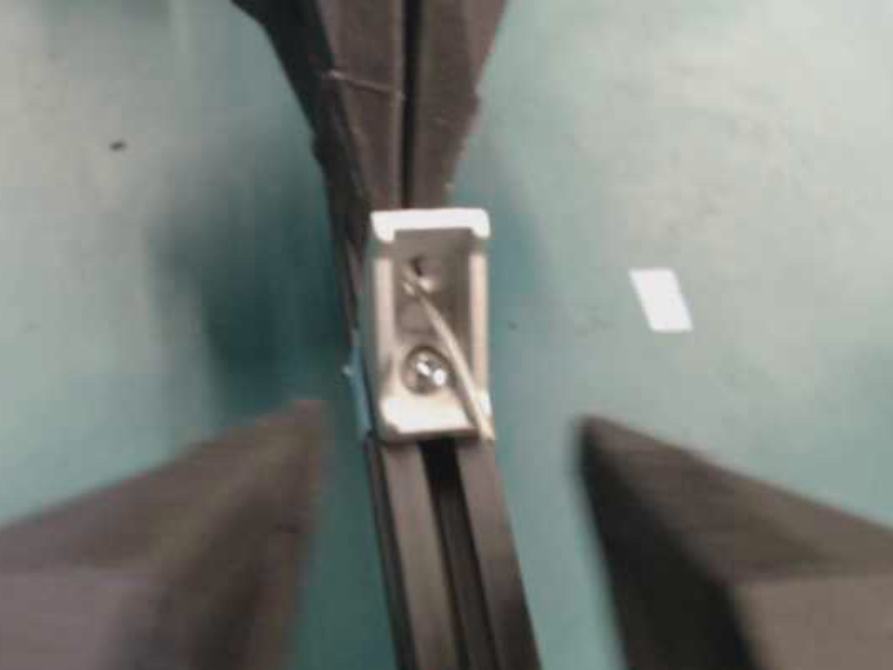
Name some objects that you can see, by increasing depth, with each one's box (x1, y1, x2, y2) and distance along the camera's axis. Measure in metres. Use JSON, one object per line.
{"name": "silver metal bracket", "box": [360, 208, 493, 442], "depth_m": 0.184}
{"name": "white paper piece", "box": [630, 268, 693, 333], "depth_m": 0.249}

